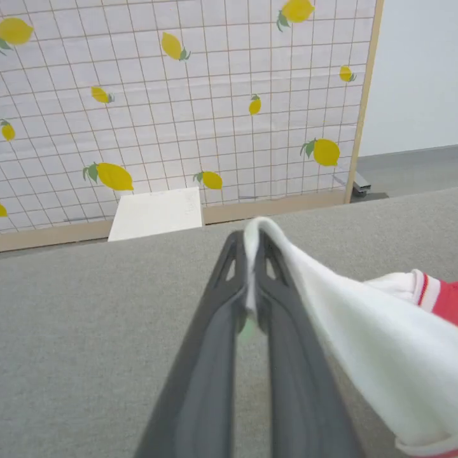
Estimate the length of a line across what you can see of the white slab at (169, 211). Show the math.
True span ≈ 21.9 cm
Edges: (114, 218), (201, 208)
Span in pixels = √((201 − 114)² + (218 − 208)²) = 88 px
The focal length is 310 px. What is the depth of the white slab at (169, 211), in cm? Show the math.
Depth = focal length × true span / span in pixels = 310 × 21.9 / 88 = 77.1 cm
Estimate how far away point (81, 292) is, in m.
0.306
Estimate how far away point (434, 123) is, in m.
1.076
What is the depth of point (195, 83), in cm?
70.8
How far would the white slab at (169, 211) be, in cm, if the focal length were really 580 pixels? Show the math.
Depth = focal length × true span / span in pixels = 580 × 21.9 / 88 = 144.3 cm
